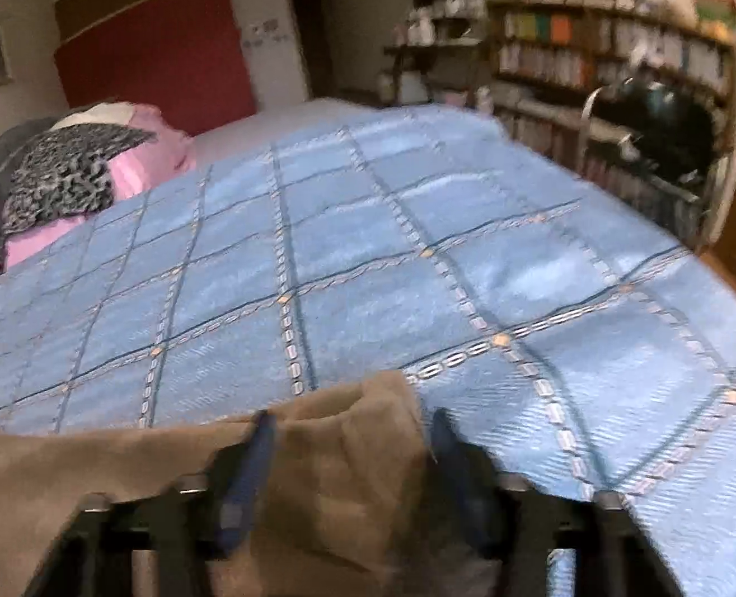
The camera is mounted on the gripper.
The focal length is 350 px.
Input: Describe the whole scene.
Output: A bed with a light blue, grid-patterned cover fills most of the view, with a brown cloth near the gripper's fingers. A pile of pink and black-and-grey patterned fabric lies on the left. Behind the bed are a red panel and full bookshelves.
Input: Please tell me the depth of the point @ (346, 489) as seen from the camera.
Output: About 0.129 m
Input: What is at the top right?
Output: It is a set of shelves filled with books and other items.
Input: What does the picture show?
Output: A gripper is over a brown cloth on a bed, with shelves in the background.
Input: Report the depth value at point (122, 334).
Output: About 0.298 m
Input: I need the actual distance from point (570, 105) to the point @ (346, 489), not the on-screen one.
Output: About 2.297 m
Input: Give me the range from the camera to point (648, 340).
Output: About 0.177 m
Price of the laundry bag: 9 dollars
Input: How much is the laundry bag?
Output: The laundry bag costs 9 dollars.
